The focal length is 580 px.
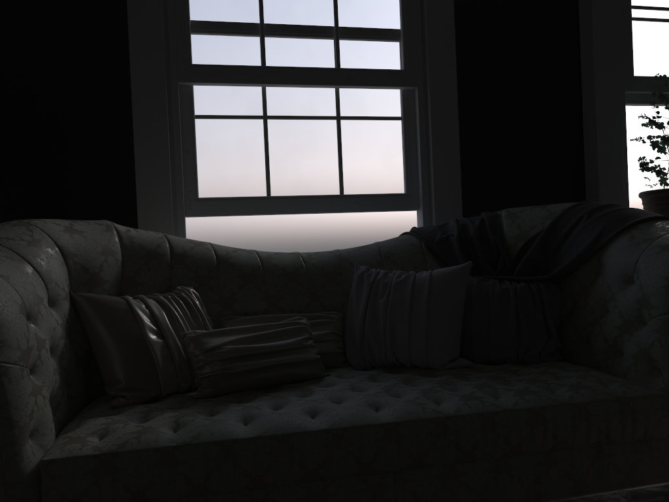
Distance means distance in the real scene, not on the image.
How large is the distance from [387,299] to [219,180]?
51.9 inches

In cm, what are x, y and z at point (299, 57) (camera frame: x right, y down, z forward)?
(-20, -116, 328)

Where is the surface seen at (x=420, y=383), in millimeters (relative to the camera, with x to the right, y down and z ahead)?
(322, 452, 2170)

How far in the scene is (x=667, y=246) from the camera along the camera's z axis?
6.94ft

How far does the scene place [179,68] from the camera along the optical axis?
312 centimetres

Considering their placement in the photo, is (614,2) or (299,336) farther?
(614,2)

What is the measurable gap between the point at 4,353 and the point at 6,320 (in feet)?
0.32

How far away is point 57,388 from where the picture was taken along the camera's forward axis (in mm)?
1873

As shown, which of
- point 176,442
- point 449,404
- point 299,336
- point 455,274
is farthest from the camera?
point 455,274

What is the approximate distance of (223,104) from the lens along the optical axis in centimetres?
324

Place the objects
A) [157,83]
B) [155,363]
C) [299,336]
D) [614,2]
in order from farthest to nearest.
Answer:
[614,2] → [157,83] → [299,336] → [155,363]

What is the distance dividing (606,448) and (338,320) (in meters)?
1.15

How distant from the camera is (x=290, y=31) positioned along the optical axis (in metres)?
3.27

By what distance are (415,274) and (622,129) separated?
82.7 inches

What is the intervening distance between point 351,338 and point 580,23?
270cm

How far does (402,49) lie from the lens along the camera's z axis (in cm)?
340

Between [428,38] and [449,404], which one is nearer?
[449,404]

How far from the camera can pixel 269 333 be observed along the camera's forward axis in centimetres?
223

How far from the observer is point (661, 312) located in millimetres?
2030

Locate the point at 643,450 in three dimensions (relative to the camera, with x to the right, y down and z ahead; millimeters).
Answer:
(1043, 634, 1953)

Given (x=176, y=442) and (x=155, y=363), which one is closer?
(x=176, y=442)

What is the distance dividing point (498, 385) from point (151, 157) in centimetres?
210

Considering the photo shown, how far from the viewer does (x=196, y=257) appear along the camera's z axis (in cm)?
260
